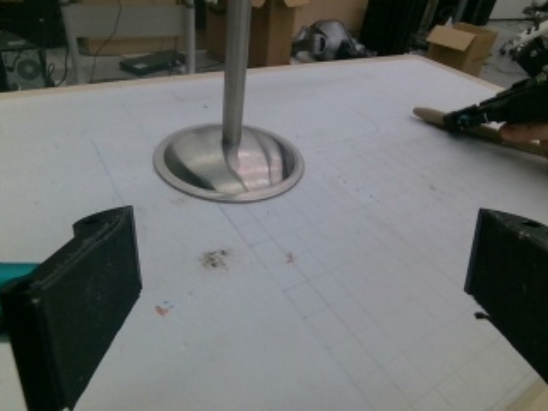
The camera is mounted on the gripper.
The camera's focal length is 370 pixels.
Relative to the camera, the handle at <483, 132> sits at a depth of 48.5cm.
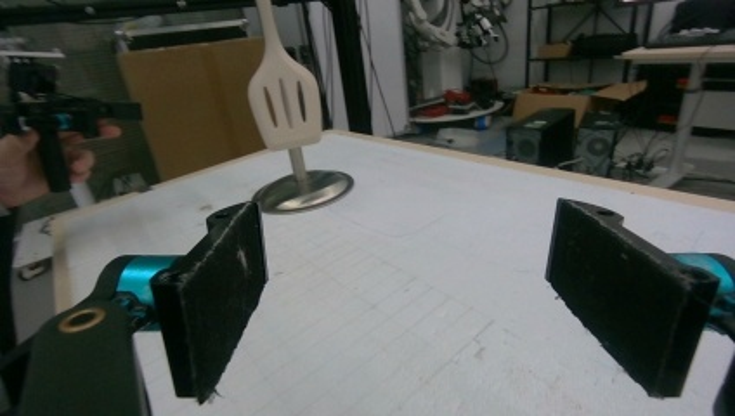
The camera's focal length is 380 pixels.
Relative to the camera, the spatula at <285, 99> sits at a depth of 48.7cm.
